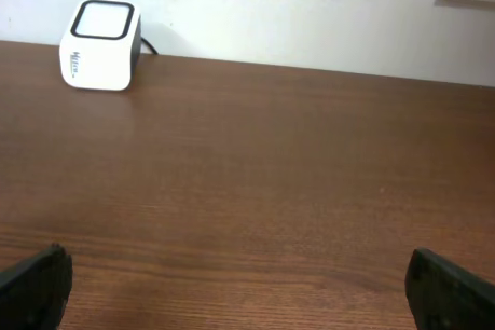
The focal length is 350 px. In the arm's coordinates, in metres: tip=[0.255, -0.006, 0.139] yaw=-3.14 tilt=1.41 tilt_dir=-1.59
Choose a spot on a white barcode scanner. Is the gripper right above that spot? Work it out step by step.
White barcode scanner: at (101, 43)
Going straight down, the gripper lands: below the picture
Error right in the picture ≈ -0.171 m
Error up in the picture ≈ 0.382 m
Picture right, in the arm's axes = (cos(yaw), sin(yaw)) = (cos(-3.14), sin(-3.14)) = (-1.000, -0.002)
Picture up, in the arm's axes = (-sin(yaw), cos(yaw)) = (0.002, -1.000)
Move = error right * picture right + error up * picture up = -0.171 * (-1.000, -0.002) + 0.382 * (0.002, -1.000) = (0.172, -0.382) m
New position = tip + move = (0.255, -0.006) + (0.172, -0.382) = (0.427, -0.388) m
Distance to move = sqrt(0.172^2 + (-0.382)^2) = 0.419 m
Lined up (within 0.02 m)? 0.419 >= 0.02, so no
